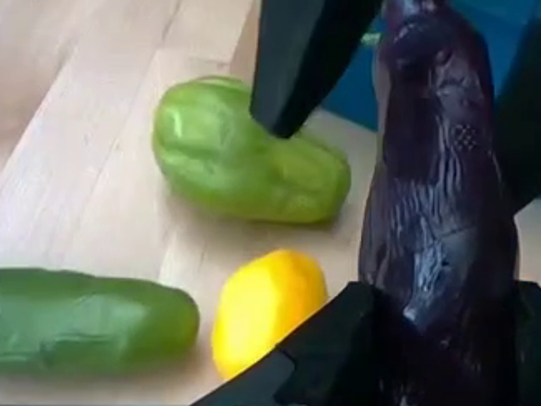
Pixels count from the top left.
sensor-to-dark purple eggplant at (435, 197) distance - 94 mm
direct distance the cucumber at (9, 311)–pixel (535, 225) - 277 mm
lens-to-cucumber at (9, 311) distance - 232 mm
the yellow lemon at (265, 303) distance from viewpoint - 226 mm
sensor-to-green pepper at (242, 153) distance - 265 mm
closest to lens, pixel (79, 338) or pixel (460, 203) - pixel (460, 203)
pixel (200, 202) distance from lens - 275 mm
